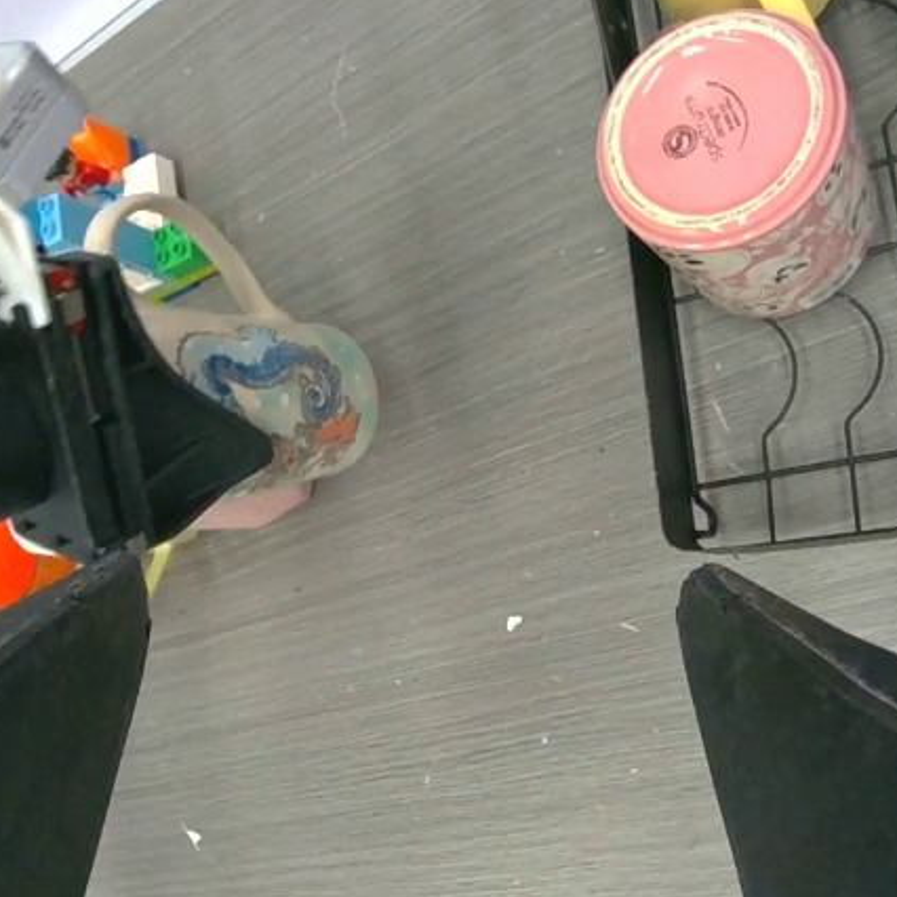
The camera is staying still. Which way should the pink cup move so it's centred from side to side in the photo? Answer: Left.
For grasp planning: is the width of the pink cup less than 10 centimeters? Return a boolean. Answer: True
